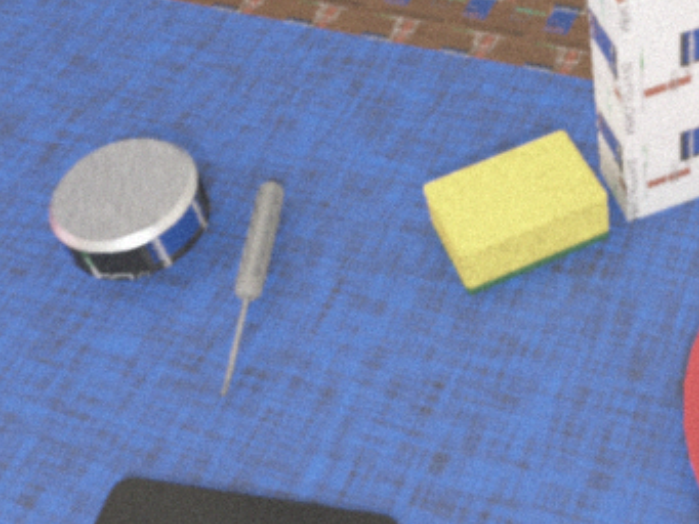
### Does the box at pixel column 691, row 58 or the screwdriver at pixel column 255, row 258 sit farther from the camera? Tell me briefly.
That would be the screwdriver.

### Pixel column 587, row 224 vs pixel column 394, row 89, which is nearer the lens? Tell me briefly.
Pixel column 587, row 224 is closer.

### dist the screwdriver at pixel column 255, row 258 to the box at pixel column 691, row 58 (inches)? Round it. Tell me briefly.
It's about 10 inches.

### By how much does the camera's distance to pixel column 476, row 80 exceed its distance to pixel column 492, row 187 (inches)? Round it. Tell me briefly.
4 inches farther.

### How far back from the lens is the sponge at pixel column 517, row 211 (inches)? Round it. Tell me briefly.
Depth: 25 inches.

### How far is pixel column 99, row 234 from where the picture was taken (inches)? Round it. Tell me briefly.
Estimated at 27 inches.

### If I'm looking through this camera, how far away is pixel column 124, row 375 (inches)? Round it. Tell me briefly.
26 inches.

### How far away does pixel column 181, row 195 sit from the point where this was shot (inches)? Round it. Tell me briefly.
Looks like 27 inches.

